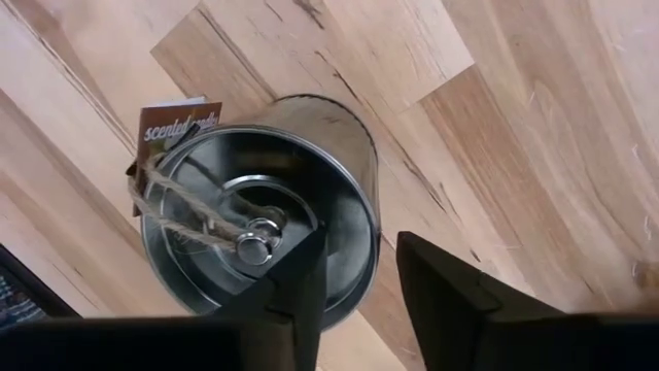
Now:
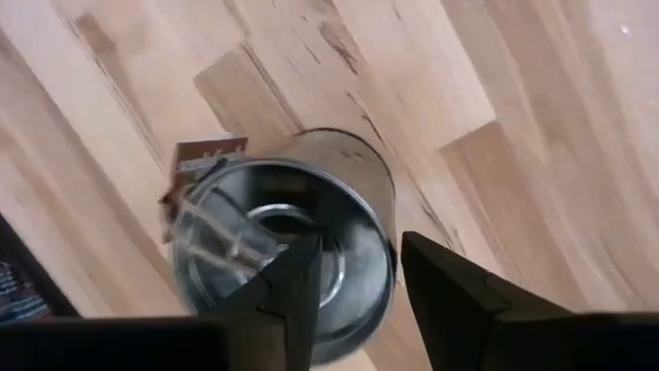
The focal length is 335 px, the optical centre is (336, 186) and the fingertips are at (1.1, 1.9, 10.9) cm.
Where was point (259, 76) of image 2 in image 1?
[220, 41]
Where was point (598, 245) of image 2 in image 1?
[587, 190]
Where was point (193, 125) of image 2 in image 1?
[155, 100]
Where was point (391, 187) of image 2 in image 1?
[372, 148]
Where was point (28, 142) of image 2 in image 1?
out of view
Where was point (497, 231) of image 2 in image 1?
[485, 183]
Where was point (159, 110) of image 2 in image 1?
[115, 89]
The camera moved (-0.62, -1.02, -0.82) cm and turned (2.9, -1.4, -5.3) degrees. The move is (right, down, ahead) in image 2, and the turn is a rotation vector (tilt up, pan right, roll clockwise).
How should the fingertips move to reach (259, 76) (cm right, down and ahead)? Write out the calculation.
Same point in image 1: (220, 41)
Lens distortion: small
Corrected for the turn = (220, 41) rotated by (-2.9, 1.4, 5.3) degrees = (244, 52)
Disparity in y = 52 - 76 = -24 px
Pixels from centre = 52 - 186 = -134 px
Depth = (focal length · move down - pixels from centre · move ahead) / disparity = (335 · (-1.02) - (-134) · (-0.82)) / (-24) = (-341.7 - 109.88) / (-24) = -451.58 / (-24) = 18.8 cm
Right of the camera = (x - centre x) · depth / focal length = (259 - 336) · 18.8 / 335 = -4.3 cm
Down from the camera = (y - centre y) · depth / focal length = (76 - 186) · 18.8 / 335 = -6.2 cm
From the fingertips = (right, down, depth) - fingertips = (-4.3, -6.2, 18.8) - (1.1, 1.9, 10.9) = (-5.4, -8.1, 7.9) cm
Between the fingers? no
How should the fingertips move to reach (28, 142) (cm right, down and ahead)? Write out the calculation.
Same point in image 1: out of view, so can't triangulate
Estimated depth ≈ 22.1 cm
Right of the camera ≈ -20.6 cm
Down from the camera ≈ -2.9 cm
From the fingertips = (right, down, depth) - fingertips = (-20.6, -2.9, 22.1) - (1.1, 1.9, 10.9) = (-21.7, -4.8, 11.2) cm
Between the fingers? no
